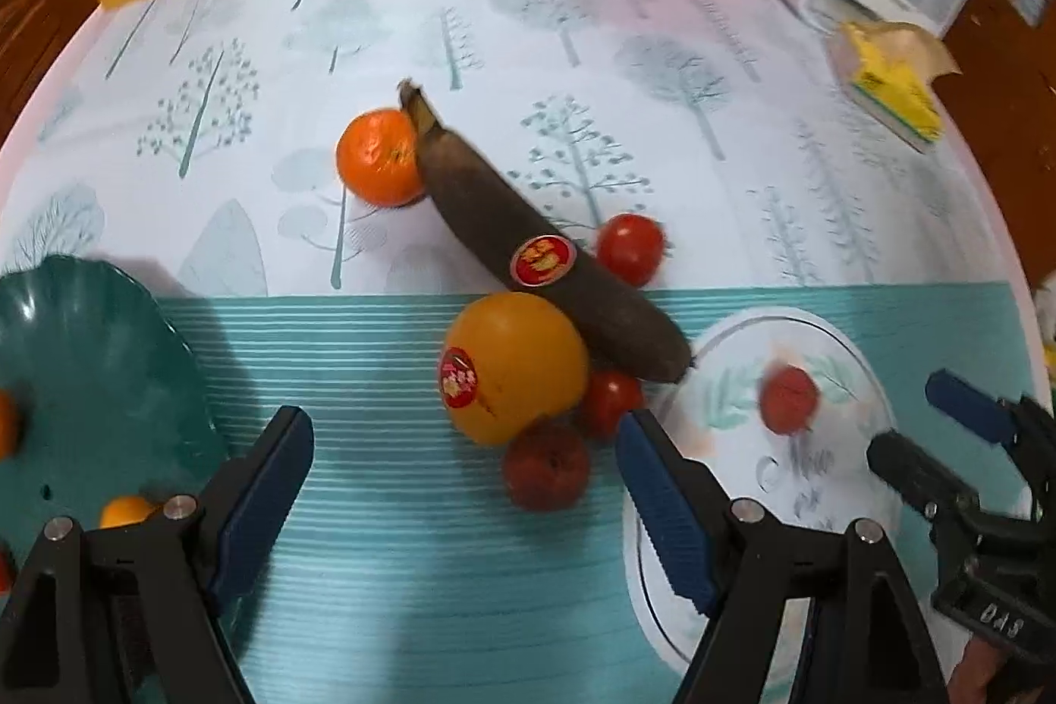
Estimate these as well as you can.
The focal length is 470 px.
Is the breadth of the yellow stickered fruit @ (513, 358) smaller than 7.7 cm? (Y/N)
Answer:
Y
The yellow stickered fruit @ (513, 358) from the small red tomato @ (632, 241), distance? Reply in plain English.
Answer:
In the real scene, the yellow stickered fruit @ (513, 358) and the small red tomato @ (632, 241) are separated by 8.5 cm, point to point.
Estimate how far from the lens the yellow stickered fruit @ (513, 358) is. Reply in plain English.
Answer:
In this image, the depth of the yellow stickered fruit @ (513, 358) is roughly 14.6 cm.
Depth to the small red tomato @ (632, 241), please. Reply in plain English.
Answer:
The distance between the lens and the small red tomato @ (632, 241) is 19.2 cm.
